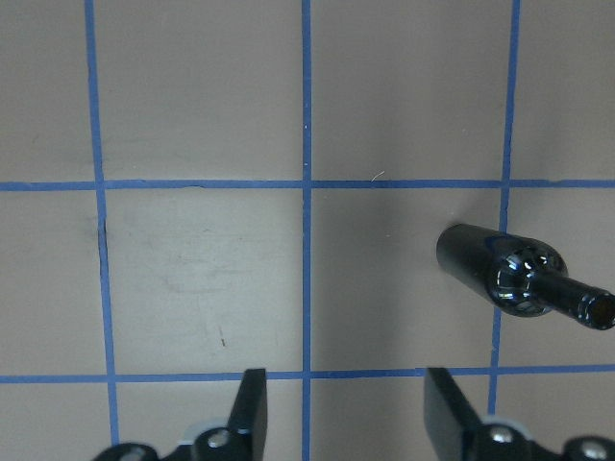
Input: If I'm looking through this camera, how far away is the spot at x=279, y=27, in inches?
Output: The depth is 19.8 inches.
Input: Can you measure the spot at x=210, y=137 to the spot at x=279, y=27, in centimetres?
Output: 14.7 centimetres
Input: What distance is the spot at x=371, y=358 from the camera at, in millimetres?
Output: The depth is 559 millimetres.
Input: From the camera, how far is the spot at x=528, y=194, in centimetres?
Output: Looks like 54.2 centimetres.
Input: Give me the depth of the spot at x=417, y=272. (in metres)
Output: Maybe 0.548 metres.
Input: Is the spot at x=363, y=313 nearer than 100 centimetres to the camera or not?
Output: Yes.
